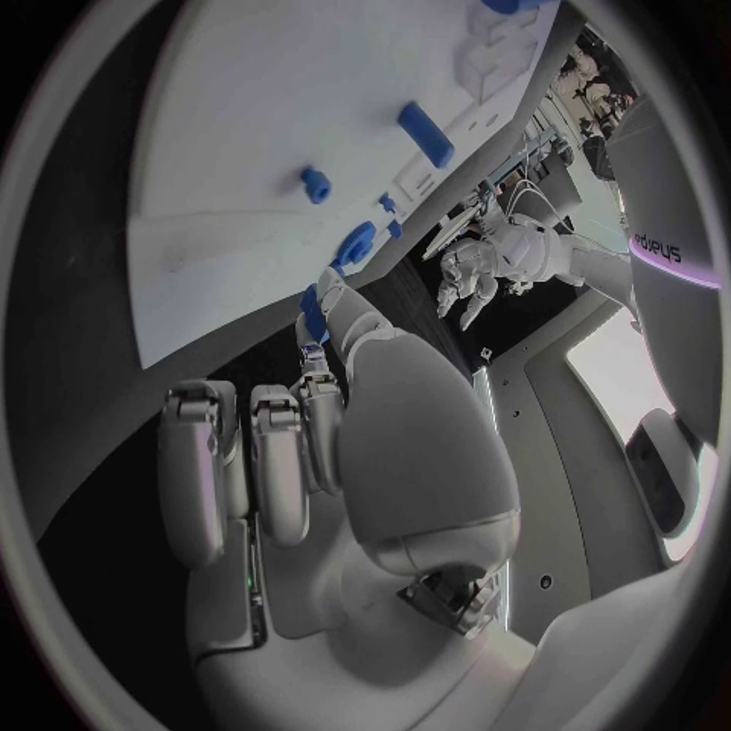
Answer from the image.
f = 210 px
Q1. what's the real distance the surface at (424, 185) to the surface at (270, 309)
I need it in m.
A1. Roughly 0.248 meters

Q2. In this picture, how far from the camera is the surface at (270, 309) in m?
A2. Roughly 0.252 meters

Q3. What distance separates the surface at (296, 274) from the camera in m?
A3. Roughly 0.217 meters

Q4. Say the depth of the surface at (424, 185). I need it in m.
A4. Roughly 0.231 meters

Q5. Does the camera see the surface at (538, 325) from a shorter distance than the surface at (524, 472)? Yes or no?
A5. No

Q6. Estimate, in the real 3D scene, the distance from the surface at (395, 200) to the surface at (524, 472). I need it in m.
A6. Roughly 2.131 meters

